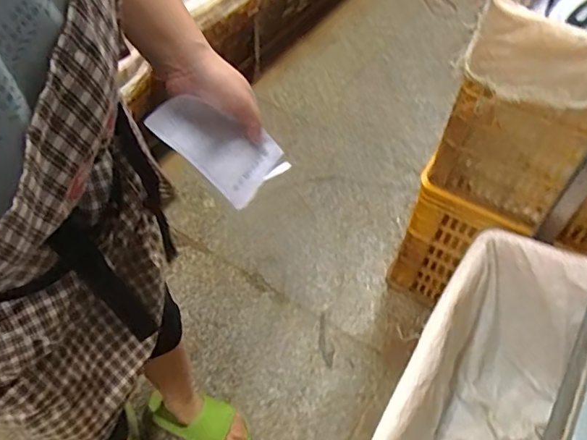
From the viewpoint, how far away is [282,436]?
114.2 centimetres

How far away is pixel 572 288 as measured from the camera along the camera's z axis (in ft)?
2.751

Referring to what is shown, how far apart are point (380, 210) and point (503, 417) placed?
0.692 m

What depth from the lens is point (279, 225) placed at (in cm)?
150.6

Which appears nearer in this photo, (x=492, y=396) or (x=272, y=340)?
(x=492, y=396)

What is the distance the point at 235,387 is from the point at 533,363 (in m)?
0.638

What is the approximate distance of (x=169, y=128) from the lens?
0.510 meters

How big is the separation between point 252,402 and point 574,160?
0.819 meters

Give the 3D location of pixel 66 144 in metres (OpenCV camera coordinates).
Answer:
(-0.133, -0.044, 0.296)

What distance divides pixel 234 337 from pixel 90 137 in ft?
3.335

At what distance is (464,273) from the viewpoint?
2.859 ft

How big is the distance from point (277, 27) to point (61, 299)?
1536 millimetres

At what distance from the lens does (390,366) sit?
1268 mm

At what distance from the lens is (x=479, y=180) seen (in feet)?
3.384

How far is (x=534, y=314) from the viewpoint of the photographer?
919 mm

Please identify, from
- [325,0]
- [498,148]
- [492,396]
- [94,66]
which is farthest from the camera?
[325,0]

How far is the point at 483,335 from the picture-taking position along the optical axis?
3.367 ft

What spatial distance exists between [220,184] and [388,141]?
1.306 m

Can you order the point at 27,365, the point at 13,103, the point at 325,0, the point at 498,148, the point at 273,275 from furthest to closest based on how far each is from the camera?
the point at 325,0 → the point at 273,275 → the point at 498,148 → the point at 27,365 → the point at 13,103

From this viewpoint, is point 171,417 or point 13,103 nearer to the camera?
point 13,103

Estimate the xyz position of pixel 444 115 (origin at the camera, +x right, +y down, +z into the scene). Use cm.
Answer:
(52.6, -36.6, 184.6)

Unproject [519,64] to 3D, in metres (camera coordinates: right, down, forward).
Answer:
(0.338, -0.234, 0.797)
